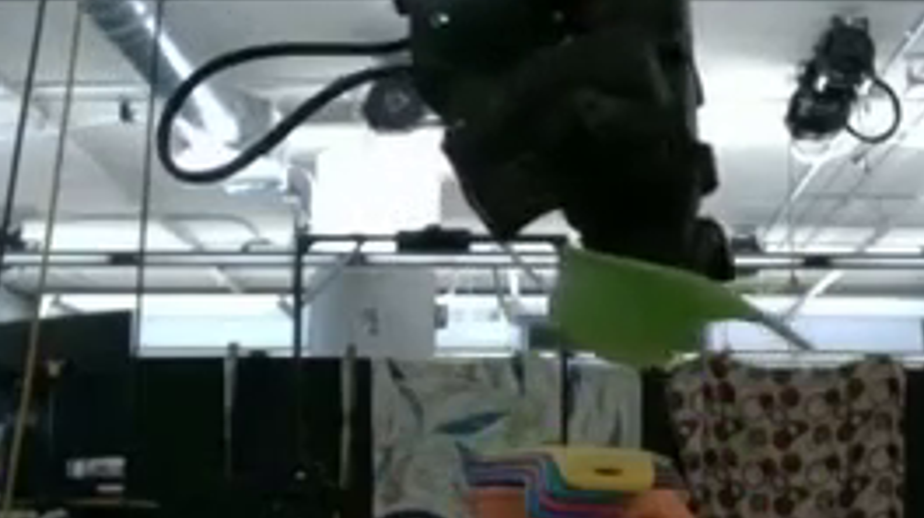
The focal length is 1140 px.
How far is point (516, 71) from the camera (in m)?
0.43
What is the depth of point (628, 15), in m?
0.50
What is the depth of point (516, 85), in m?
0.43
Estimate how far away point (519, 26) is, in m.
0.53
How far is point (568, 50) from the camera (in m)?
0.42
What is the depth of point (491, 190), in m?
0.51
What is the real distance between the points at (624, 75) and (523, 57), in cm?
4.2
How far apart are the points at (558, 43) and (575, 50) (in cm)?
0.8
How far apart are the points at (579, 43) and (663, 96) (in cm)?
3.7
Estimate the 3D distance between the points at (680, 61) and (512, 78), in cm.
10.8
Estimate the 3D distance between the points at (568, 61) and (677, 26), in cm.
9.7
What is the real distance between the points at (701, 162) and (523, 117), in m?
0.10
